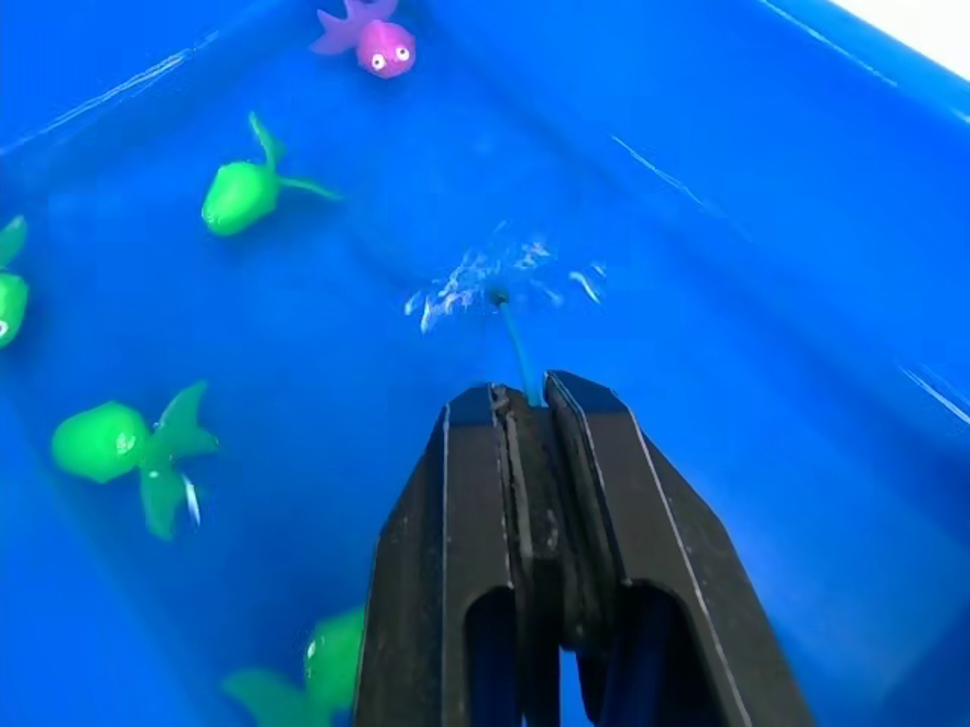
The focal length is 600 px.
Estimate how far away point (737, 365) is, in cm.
14.1
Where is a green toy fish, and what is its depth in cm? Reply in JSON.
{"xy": [106, 439], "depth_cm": 13.2}
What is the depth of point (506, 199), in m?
0.159
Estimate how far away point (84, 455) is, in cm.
13.0
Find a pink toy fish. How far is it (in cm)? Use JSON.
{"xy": [385, 46], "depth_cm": 17.1}
